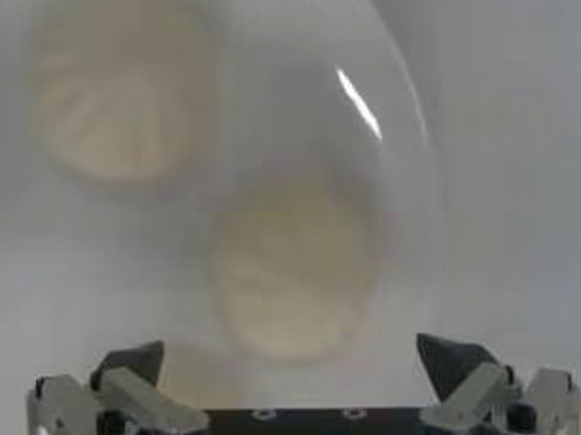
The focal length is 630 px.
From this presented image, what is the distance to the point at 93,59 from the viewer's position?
0.850 ft

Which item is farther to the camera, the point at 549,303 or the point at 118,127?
the point at 549,303

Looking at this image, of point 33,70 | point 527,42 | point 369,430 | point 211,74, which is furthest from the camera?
point 527,42

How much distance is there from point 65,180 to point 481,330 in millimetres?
238

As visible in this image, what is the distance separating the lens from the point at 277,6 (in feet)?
0.924

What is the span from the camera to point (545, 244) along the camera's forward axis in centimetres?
37.2

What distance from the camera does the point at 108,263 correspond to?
267mm

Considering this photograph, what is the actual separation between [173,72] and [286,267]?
0.343 feet

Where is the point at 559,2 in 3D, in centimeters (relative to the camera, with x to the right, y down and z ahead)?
(15.6, -12.5, 36.5)

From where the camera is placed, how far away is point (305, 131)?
0.976 feet

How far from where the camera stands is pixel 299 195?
0.300 metres

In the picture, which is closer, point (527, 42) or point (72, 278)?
point (72, 278)

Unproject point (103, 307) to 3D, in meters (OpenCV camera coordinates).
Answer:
(-0.081, 0.039, 0.267)

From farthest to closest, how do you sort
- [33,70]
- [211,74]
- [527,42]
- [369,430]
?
[527,42], [211,74], [33,70], [369,430]

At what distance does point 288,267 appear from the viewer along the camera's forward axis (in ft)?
0.986

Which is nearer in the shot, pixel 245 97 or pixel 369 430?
pixel 369 430

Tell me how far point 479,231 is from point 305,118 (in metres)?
0.125

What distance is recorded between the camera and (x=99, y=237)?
10.44 inches

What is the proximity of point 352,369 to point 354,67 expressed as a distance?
14.7cm

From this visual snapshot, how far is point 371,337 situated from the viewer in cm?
31.4

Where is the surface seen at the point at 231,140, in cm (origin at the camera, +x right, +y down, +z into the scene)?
(-2.7, -3.5, 28.6)

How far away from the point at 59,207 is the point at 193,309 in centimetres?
7.4

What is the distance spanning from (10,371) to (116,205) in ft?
0.266
